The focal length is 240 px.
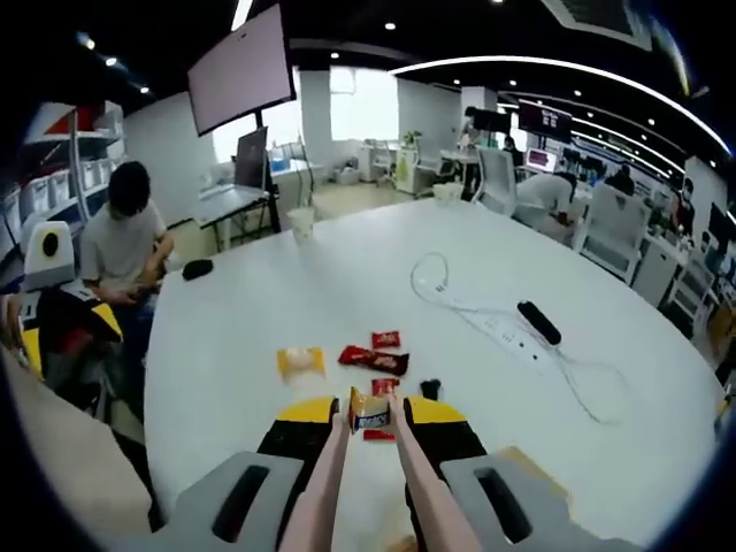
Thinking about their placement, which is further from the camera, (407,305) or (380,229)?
(380,229)

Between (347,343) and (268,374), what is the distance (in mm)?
131

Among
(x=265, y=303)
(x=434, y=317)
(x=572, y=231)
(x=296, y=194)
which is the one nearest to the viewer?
(x=434, y=317)

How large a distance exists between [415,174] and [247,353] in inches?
150.33

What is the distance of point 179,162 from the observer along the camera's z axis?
2.861 meters

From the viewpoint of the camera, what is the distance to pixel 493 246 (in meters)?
0.636

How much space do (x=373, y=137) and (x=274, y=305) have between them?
5.307 meters

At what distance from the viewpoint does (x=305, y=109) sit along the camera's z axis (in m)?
3.727

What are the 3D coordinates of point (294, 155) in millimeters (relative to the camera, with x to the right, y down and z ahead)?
(-1467, -2477, 4045)

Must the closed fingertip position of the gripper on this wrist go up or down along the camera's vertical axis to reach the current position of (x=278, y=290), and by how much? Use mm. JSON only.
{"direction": "up", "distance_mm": 44}

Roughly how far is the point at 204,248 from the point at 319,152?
3041mm

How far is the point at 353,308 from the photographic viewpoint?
0.432 m

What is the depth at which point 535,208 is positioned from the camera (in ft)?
4.714

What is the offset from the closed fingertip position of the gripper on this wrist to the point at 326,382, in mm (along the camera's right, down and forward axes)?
(-73, 77, 181)

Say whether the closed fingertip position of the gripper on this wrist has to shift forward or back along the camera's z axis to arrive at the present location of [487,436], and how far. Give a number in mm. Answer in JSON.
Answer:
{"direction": "forward", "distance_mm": 105}

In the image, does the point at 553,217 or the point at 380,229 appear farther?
the point at 553,217

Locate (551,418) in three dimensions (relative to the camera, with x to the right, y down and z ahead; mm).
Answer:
(250, 185, 232)

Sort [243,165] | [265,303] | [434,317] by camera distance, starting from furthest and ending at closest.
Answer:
[243,165]
[265,303]
[434,317]

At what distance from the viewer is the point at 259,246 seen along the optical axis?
25.84 inches

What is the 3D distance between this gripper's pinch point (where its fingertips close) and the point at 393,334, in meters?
0.243

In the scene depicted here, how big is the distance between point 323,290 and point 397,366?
229mm

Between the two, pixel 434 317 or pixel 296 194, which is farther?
pixel 296 194

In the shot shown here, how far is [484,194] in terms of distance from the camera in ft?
5.668

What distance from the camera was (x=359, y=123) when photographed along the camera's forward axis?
14.286 ft

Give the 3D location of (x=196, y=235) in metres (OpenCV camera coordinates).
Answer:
(-2.646, -0.752, 2.933)

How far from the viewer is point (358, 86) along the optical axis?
388.5cm

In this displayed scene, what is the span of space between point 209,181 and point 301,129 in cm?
269.5
